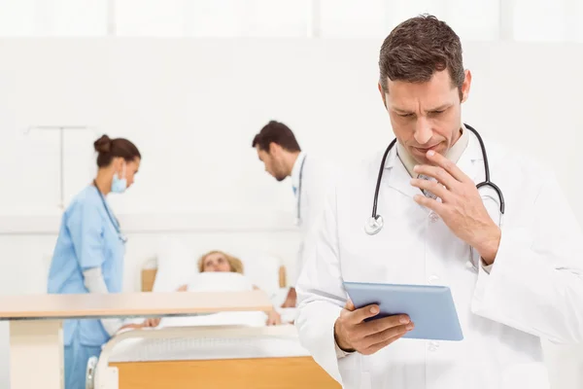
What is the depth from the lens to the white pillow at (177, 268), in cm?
377.5
